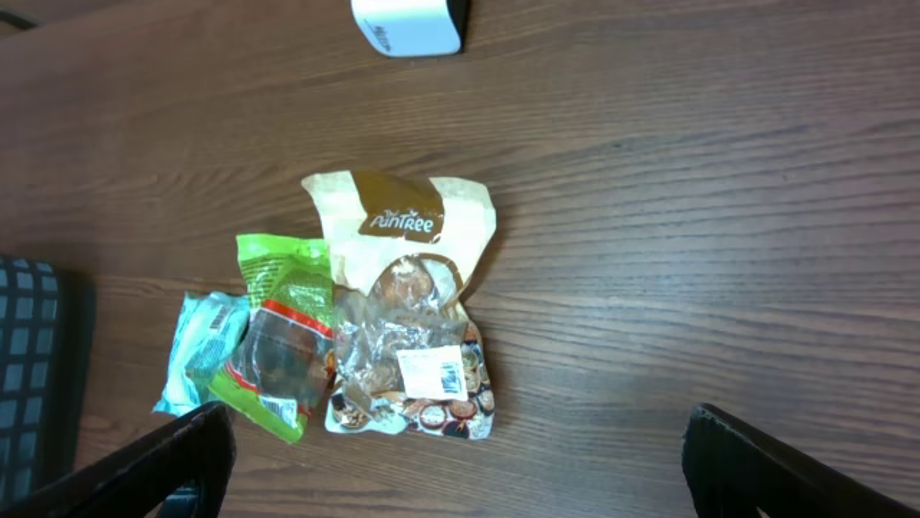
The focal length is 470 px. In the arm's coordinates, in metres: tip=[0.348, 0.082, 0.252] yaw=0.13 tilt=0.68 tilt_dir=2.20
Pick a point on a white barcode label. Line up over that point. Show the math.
White barcode label: at (429, 366)
Where the gripper would land: (588, 358)
Error right in the image ≈ -0.110 m
Error up in the image ≈ -0.006 m
Image right, in the arm's axes = (cos(yaw), sin(yaw)) = (cos(0.13), sin(0.13)) = (0.992, 0.130)
Image up, in the arm's axes = (-sin(yaw), cos(yaw)) = (-0.130, 0.992)
Move = error right * image right + error up * image up = -0.110 * (0.992, 0.130) + (-0.006) * (-0.130, 0.992) = (-0.108, -0.020) m
New position = tip + move = (0.348, 0.082) + (-0.108, -0.020) = (0.240, 0.062) m
Distance to move = sqrt((-0.108)^2 + (-0.020)^2) = 0.110 m
Already lined up (within 0.02 m)? 0.110 >= 0.02, so no
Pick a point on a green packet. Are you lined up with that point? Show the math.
Green packet: at (269, 382)
Where the gripper would land: (588, 358)
Error right in the image ≈ -0.248 m
Error up in the image ≈ -0.023 m
Image right, in the arm's axes = (cos(yaw), sin(yaw)) = (cos(0.13), sin(0.13)) = (0.992, 0.130)
Image up, in the arm's axes = (-sin(yaw), cos(yaw)) = (-0.130, 0.992)
Move = error right * image right + error up * image up = -0.248 * (0.992, 0.130) + (-0.023) * (-0.130, 0.992) = (-0.243, -0.055) m
New position = tip + move = (0.348, 0.082) + (-0.243, -0.055) = (0.105, 0.027) m
Distance to move = sqrt((-0.243)^2 + (-0.055)^2) = 0.249 m
Lined up (within 0.02 m)? 0.249 >= 0.02, so no
